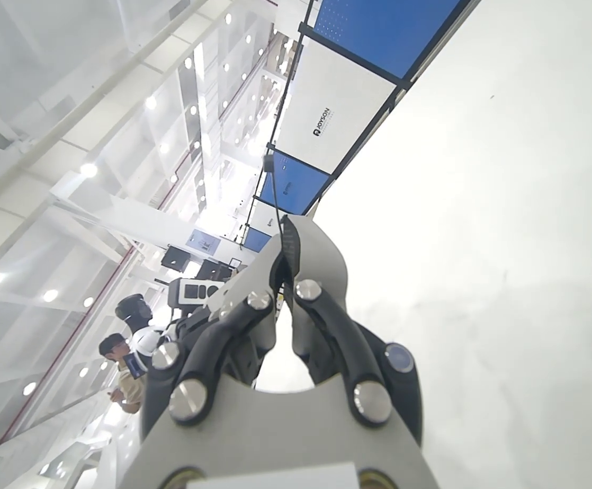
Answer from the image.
Which one's nearer, pixel (32, 42) or pixel (259, 95)?
It looks like pixel (32, 42) is nearer.
Tell me the distance from the viewpoint to pixel (141, 329).
1.56 m.
Work out how far pixel (259, 95) is from pixel (261, 219).
Looks like 6.09 m.
Would you say pixel (153, 110) is behind pixel (70, 166), depth-wise, from the camera's view?
Yes.
distance camera pixel (164, 36)
Close to 6.22 m.
Quick one: depth of pixel (261, 219)?
I'd estimate 4.86 m.
